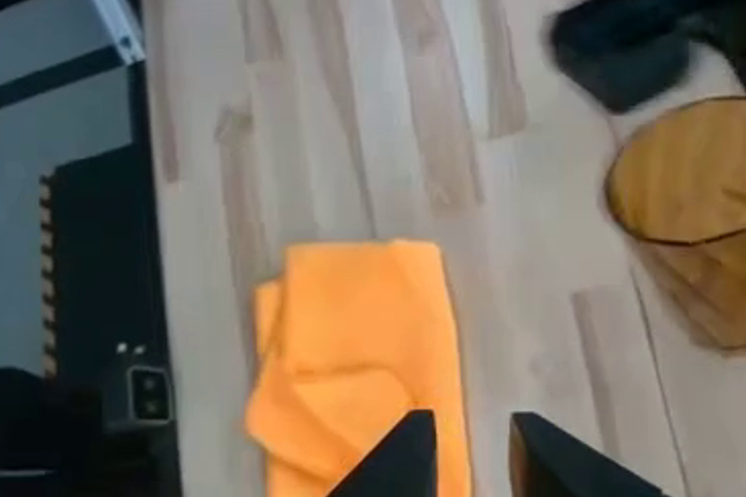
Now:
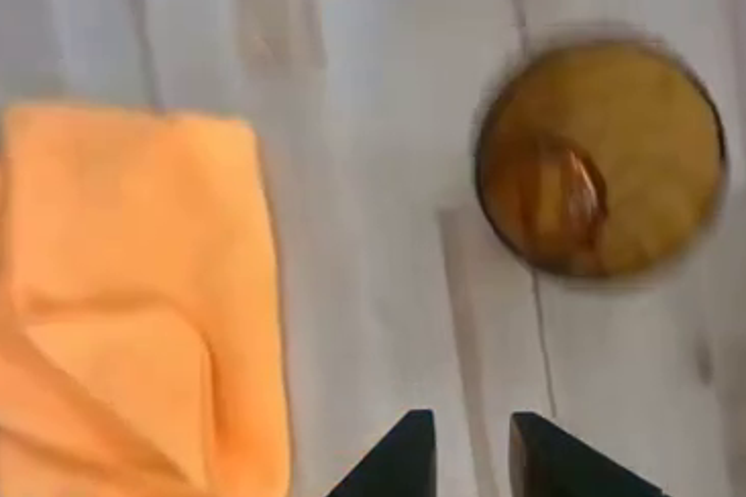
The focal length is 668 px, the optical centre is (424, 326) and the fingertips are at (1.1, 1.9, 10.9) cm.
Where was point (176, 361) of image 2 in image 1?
[390, 407]
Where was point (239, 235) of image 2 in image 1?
[429, 316]
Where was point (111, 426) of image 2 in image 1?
[346, 454]
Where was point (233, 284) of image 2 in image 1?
[427, 351]
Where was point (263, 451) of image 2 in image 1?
[452, 471]
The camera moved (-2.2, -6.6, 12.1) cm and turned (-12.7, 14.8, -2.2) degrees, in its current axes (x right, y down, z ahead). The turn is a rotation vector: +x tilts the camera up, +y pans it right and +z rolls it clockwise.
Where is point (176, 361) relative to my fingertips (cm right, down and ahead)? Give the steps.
Same point in image 1: (390, 407)
Lens distortion: small
Without the rotation = (390, 407) rotated by (12.7, -14.8, 2.2) degrees = (210, 253)
Shift in y = 253 - 361 = -108 px
Pixels from centre = 253 - 326 = -73 px
Depth = (focal length * move down - pixels from centre * move ahead) / shift = (668 * (-6.6) - (-73) * 12.1) / (-108) = (-4408.8 - (-883.3)) / (-108) = -3525.5 / (-108) = 32.6 cm
Right of the camera = (x - centre x) * depth / focal length = (176 - 424) * 32.6 / 668 = -12.1 cm
Down from the camera = (y - centre y) * depth / focal length = (361 - 326) * 32.6 / 668 = 1.7 cm
Offset = (right, down, depth) - fingertips = (-12.1, 1.7, 32.6) - (1.1, 1.9, 10.9) = (-13.2, -0.2, 21.7) cm
Between the fingers? no
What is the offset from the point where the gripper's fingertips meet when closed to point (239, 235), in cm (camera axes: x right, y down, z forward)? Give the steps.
Same point in image 1: (429, 316)
Lens distortion: small
Without the rotation = (429, 316) rotated by (12.7, -14.8, 2.2) degrees = (253, 158)
Shift in y = 158 - 235 = -77 px
Pixels from centre = 158 - 326 = -168 px
Depth = (focal length * move down - pixels from centre * move ahead) / shift = (668 * (-6.6) - (-168) * 12.1) / (-77) = (-4408.8 - (-2032.8)) / (-77) = -2376 / (-77) = 30.9 cm
Right of the camera = (x - centre x) * depth / focal length = (239 - 424) * 30.9 / 668 = -8.6 cm
Down from the camera = (y - centre y) * depth / focal length = (235 - 326) * 30.9 / 668 = -4.2 cm
Offset = (right, down, depth) - fingertips = (-8.6, -4.2, 30.9) - (1.1, 1.9, 10.9) = (-9.7, -6.1, 20.0) cm
Between the fingers? no
